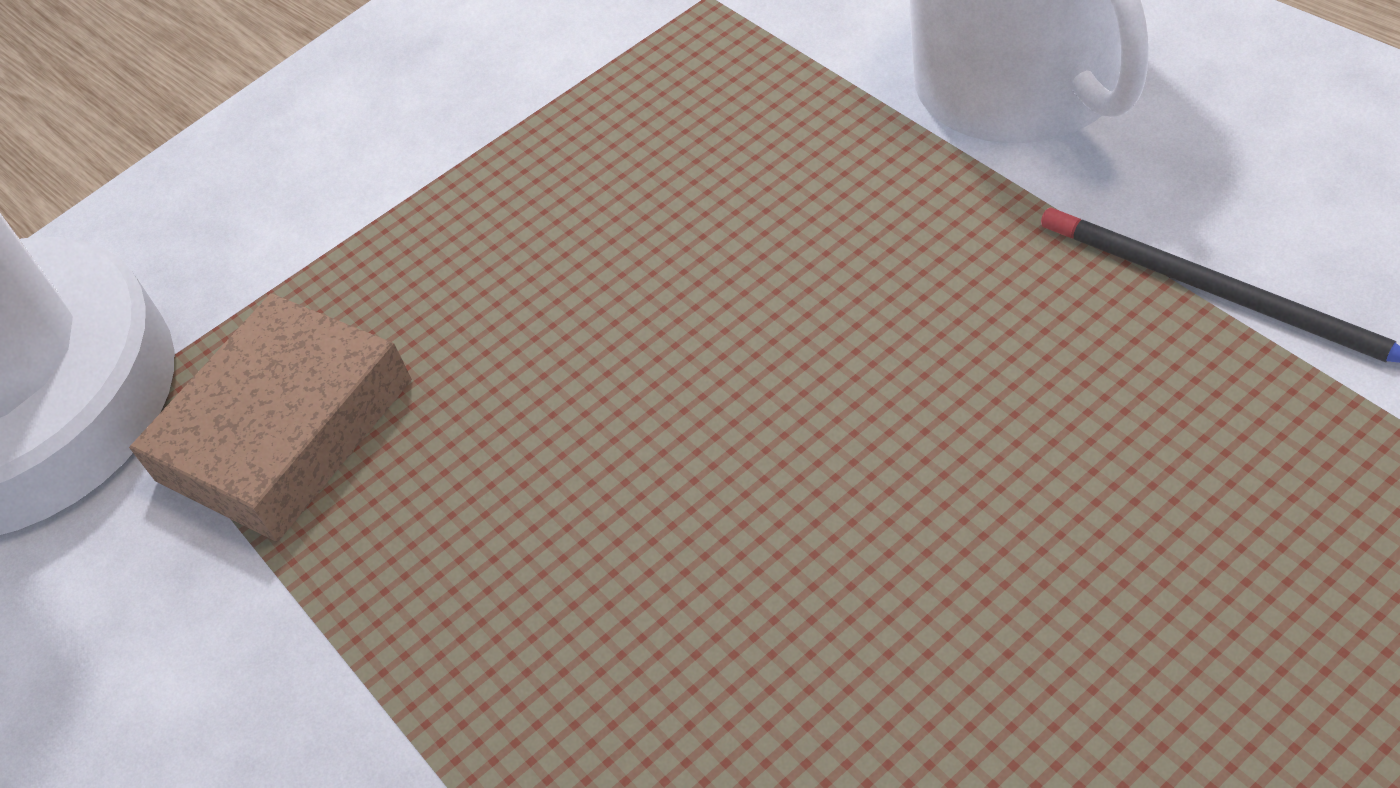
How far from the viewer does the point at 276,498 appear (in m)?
0.555

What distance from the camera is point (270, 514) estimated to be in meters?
0.555

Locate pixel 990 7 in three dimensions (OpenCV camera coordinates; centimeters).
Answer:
(11.1, -14.7, 58.1)

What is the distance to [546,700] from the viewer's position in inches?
19.97

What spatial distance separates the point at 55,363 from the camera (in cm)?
58.9

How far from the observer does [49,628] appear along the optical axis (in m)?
0.558

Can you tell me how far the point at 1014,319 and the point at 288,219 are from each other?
1.052 ft

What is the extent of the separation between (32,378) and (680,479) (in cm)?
25.1

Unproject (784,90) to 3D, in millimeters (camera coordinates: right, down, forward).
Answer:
(37, -134, 674)

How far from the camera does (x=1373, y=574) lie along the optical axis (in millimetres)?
488

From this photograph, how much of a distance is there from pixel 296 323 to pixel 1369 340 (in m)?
0.399

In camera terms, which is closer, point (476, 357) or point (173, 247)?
point (476, 357)

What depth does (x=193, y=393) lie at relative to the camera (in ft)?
1.917

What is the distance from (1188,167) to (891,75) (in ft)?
0.446

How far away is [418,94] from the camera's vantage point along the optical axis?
71.3 cm

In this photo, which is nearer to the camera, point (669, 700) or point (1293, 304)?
point (669, 700)

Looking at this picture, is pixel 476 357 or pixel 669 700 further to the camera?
pixel 476 357
